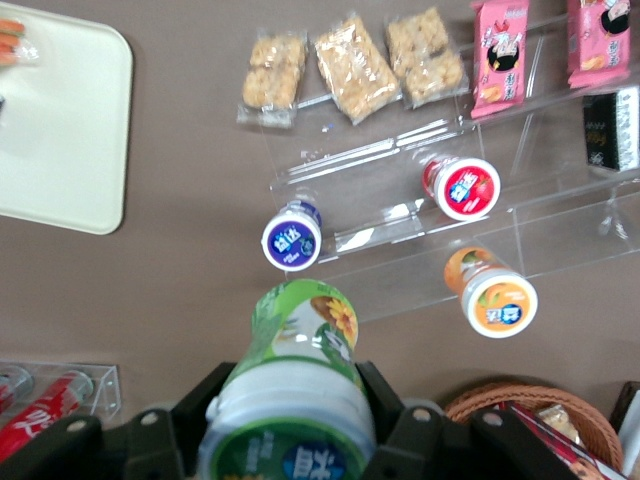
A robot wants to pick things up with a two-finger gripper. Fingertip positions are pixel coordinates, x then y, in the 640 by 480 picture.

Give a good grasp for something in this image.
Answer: [[440, 222], [477, 147]]

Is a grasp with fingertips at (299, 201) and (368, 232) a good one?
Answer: No

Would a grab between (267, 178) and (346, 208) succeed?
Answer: No

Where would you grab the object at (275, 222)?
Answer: [[260, 220], [329, 249]]

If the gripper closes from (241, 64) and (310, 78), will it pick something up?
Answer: Yes

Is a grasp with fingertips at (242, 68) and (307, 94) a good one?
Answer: Yes

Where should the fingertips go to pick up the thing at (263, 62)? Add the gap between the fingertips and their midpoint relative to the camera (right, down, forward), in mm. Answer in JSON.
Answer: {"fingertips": [[240, 73], [309, 86]], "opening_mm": 85, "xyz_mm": [-60, -196, 467]}

